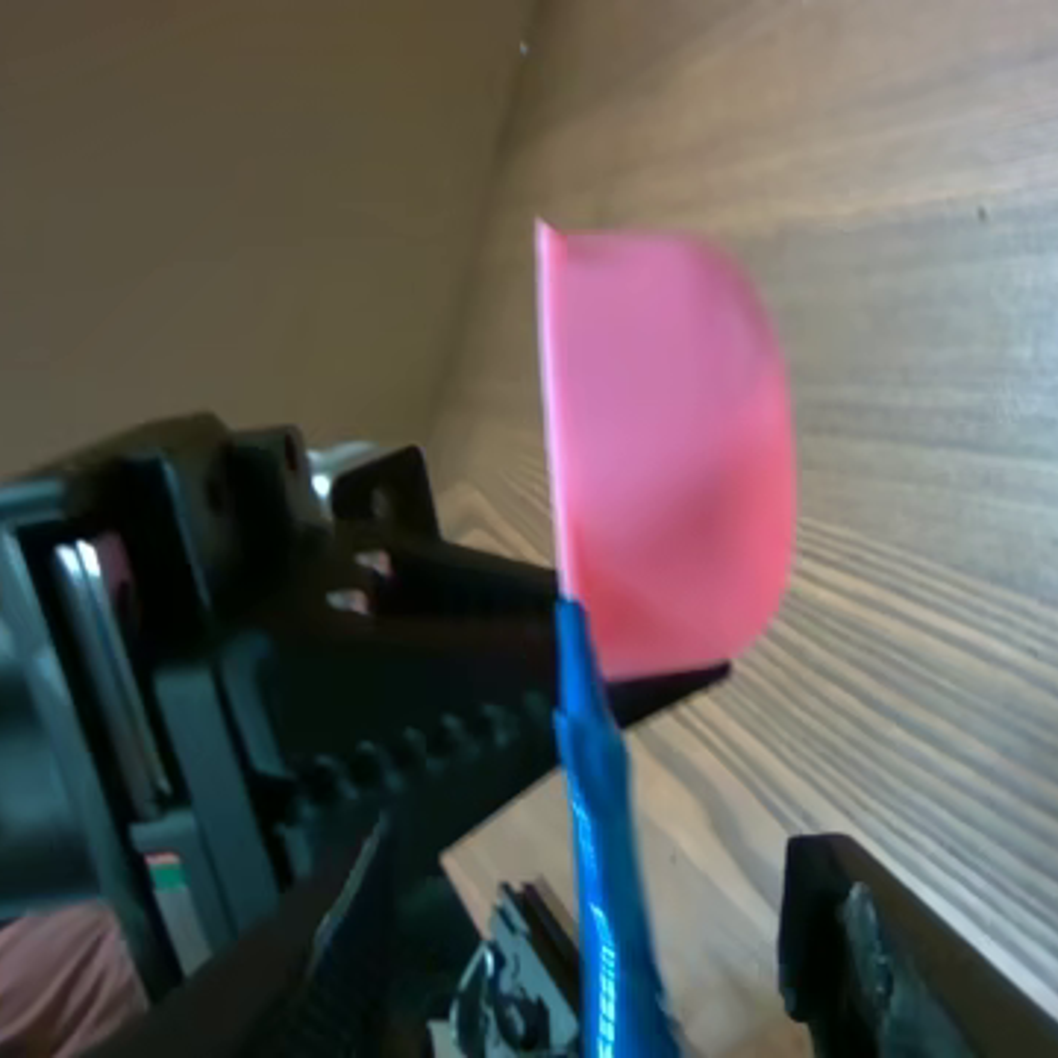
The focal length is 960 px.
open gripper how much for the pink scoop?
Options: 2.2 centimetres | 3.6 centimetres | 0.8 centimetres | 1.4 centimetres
3.6 centimetres
